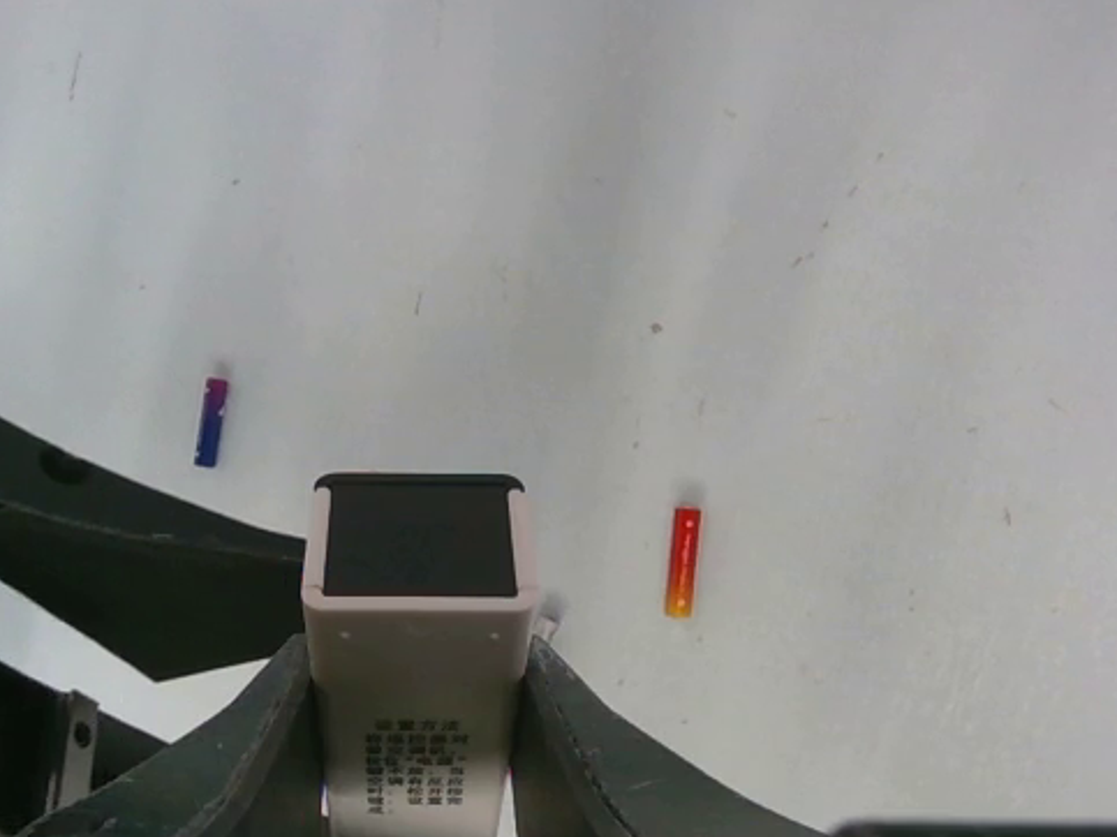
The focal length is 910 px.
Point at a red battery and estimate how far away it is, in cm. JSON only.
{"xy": [685, 519], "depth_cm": 35.4}
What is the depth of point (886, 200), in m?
0.331
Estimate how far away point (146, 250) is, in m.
0.457
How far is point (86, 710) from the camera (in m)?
0.205
